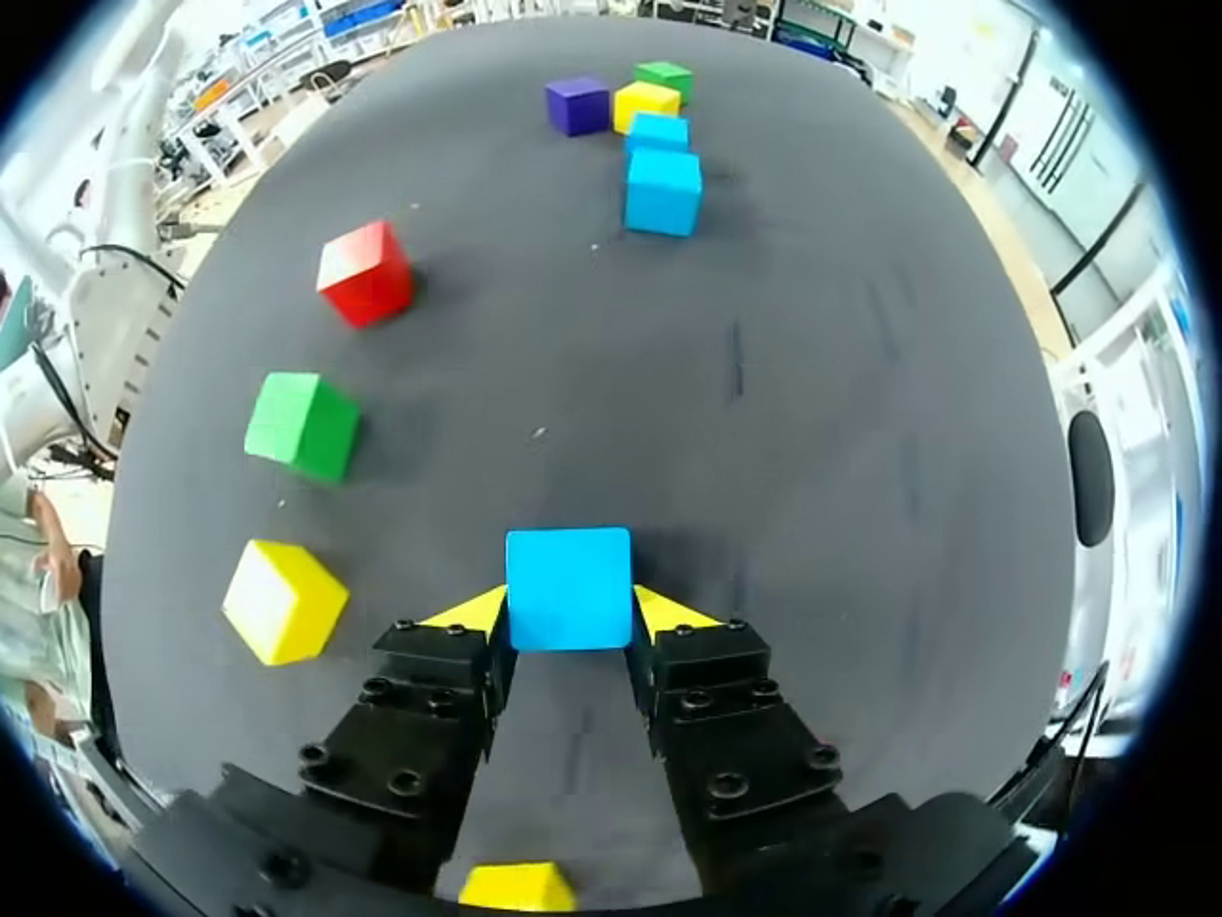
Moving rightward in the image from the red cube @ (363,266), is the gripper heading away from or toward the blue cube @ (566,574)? toward
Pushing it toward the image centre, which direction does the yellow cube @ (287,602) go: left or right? right
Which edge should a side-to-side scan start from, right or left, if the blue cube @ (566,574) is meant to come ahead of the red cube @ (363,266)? right
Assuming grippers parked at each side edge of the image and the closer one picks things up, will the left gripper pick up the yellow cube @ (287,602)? yes
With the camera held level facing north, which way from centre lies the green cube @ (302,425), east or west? west
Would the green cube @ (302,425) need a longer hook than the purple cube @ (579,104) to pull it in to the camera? no
